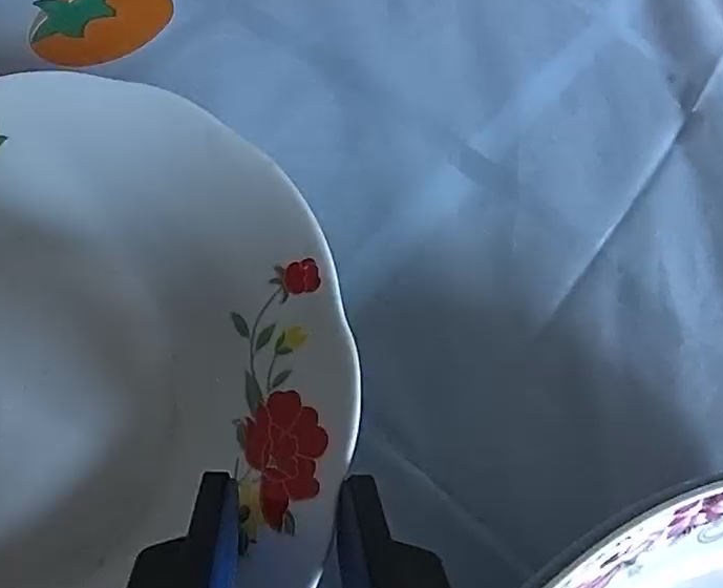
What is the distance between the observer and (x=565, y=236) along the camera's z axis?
0.598ft

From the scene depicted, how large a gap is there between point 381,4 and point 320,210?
0.09m

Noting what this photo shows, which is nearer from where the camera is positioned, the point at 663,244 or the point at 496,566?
the point at 496,566

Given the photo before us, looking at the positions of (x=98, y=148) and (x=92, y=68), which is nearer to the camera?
(x=98, y=148)

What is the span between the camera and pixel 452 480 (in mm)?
150

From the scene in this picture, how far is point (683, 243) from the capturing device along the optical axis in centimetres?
18.6

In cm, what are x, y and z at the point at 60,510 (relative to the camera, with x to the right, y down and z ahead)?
(-7.1, 5.1, 13.5)

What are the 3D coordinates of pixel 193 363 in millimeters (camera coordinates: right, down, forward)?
(-39, 16, 145)

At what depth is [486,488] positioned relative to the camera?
0.15 metres

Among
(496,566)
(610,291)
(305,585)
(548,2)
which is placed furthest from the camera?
(548,2)

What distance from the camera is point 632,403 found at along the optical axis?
0.16 m

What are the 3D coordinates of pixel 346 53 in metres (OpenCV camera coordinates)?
(-0.003, -0.080, 0.204)

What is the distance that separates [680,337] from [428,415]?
0.265 ft

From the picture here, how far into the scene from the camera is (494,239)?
0.588 feet

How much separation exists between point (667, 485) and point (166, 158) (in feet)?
0.51

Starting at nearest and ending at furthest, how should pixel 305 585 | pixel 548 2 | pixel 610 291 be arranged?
pixel 305 585 < pixel 610 291 < pixel 548 2

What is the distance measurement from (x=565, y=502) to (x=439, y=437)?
0.04 meters

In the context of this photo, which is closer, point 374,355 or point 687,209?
point 374,355

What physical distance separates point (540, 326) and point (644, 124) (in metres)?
0.09

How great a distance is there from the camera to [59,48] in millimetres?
198

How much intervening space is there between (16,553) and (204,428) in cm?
5.7

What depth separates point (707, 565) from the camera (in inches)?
5.15

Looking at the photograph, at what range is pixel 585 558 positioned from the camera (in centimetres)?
10.9
